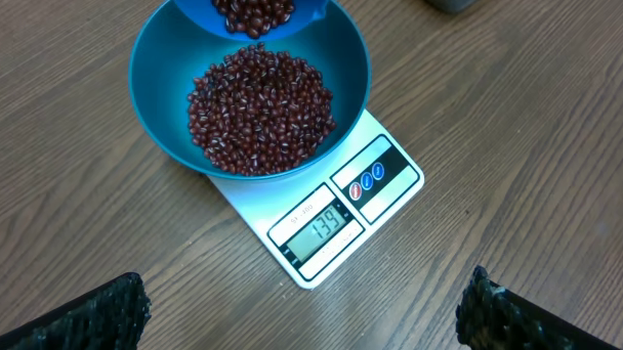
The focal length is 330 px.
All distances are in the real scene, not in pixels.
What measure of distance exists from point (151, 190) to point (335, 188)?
0.17m

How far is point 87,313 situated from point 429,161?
309 millimetres

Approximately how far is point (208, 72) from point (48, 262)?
8.38 inches

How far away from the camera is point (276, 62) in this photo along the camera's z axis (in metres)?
0.30

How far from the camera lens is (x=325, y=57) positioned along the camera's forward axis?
0.29 meters

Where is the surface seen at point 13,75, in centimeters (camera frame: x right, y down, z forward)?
(-29.7, -10.0, 32.8)

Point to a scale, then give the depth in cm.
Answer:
(329, 225), 28.8 cm

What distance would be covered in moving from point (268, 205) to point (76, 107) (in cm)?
21.7

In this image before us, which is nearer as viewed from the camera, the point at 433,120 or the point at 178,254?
the point at 178,254

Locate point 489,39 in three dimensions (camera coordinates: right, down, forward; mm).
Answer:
(203, -155, 378)

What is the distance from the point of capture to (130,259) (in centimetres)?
28.5

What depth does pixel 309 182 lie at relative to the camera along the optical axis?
294mm

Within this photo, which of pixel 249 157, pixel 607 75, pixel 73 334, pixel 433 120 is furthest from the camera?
pixel 607 75

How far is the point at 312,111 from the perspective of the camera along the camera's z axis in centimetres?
28.4

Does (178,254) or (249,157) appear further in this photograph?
(178,254)

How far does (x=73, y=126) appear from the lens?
0.32 metres

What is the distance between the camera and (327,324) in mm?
280

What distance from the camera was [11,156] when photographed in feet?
1.00
